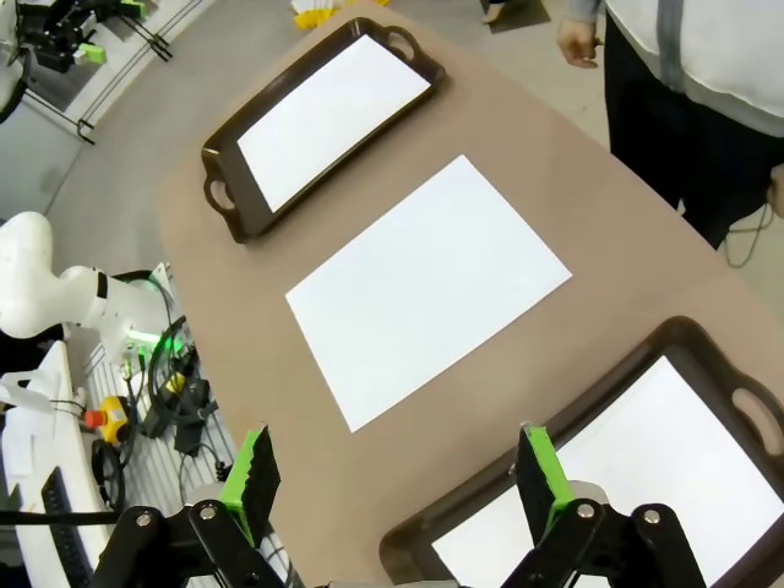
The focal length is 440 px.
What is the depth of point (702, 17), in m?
0.300
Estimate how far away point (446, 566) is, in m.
0.397
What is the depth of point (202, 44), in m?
2.852
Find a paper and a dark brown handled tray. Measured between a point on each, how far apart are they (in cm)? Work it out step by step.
Paper: at (450, 266), depth ≈ 49.6 cm
Dark brown handled tray: at (249, 217), depth ≈ 64.6 cm
Difference in the image plane ≈ 30.2 cm
Depth difference = 64.6 - 49.6 = 15.0 cm
Straight-line distance = √(difference in the image plane² + depth difference²) = √(30.2² + 15.0²) = 33.7 cm
